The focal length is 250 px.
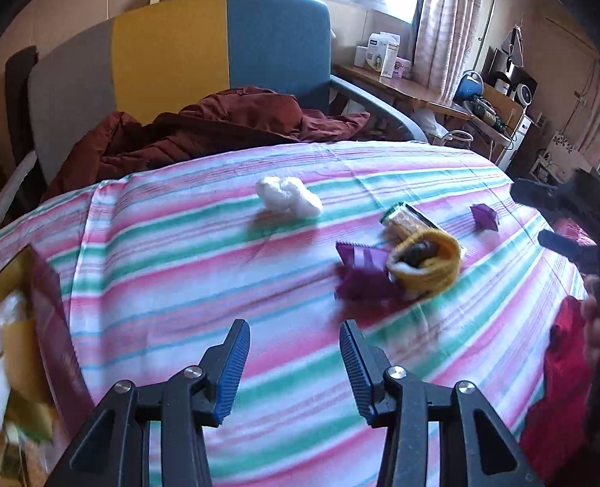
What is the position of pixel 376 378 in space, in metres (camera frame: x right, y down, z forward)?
(0.026, 0.045, 0.071)

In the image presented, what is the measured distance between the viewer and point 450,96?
1.10 m

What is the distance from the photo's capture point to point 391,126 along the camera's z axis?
60.2cm

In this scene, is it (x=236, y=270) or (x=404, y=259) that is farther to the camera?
(x=236, y=270)

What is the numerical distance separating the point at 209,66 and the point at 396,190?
68.7 centimetres

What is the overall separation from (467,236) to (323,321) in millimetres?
245

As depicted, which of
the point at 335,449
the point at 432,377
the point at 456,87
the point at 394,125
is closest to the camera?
the point at 335,449

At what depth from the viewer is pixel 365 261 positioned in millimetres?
191

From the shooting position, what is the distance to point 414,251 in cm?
17.8

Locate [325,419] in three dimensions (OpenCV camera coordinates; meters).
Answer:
(0.018, 0.119, 0.135)

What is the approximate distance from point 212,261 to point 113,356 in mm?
122

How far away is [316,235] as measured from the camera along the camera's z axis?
0.795 feet

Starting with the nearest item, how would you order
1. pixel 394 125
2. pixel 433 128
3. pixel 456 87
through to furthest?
pixel 394 125 < pixel 433 128 < pixel 456 87

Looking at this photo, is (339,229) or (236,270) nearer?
(236,270)

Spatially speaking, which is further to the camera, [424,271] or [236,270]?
[236,270]

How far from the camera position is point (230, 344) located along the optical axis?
9.3cm

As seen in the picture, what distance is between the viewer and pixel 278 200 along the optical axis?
22.8 centimetres

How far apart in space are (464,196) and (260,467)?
45.0 cm

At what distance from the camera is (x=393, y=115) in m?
0.59

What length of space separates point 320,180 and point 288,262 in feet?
0.44

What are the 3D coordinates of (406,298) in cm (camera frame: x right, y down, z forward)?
(9.1, 4.5, 19.1)

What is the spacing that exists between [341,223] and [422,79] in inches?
55.04

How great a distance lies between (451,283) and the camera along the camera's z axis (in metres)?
0.18
